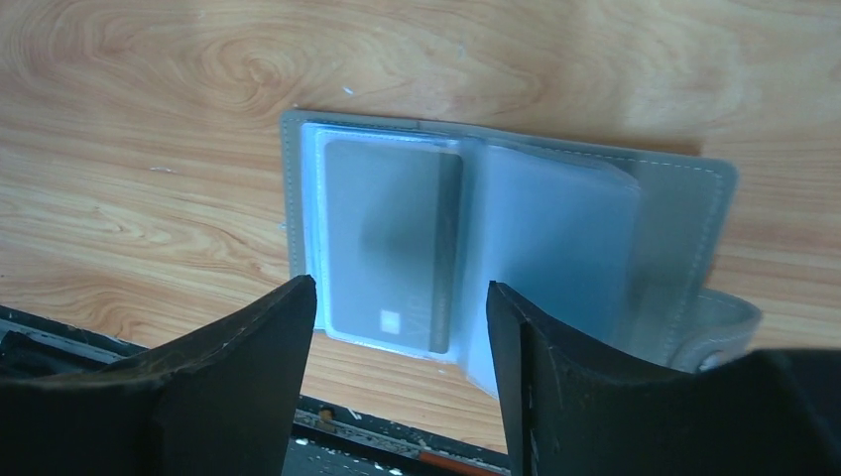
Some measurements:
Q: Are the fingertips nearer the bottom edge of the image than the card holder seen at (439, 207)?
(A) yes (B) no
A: (A)
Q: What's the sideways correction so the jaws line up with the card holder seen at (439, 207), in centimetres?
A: Right: 1.4 centimetres
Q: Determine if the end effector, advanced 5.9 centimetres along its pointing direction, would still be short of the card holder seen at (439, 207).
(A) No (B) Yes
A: (A)
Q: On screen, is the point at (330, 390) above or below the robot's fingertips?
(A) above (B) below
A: (B)
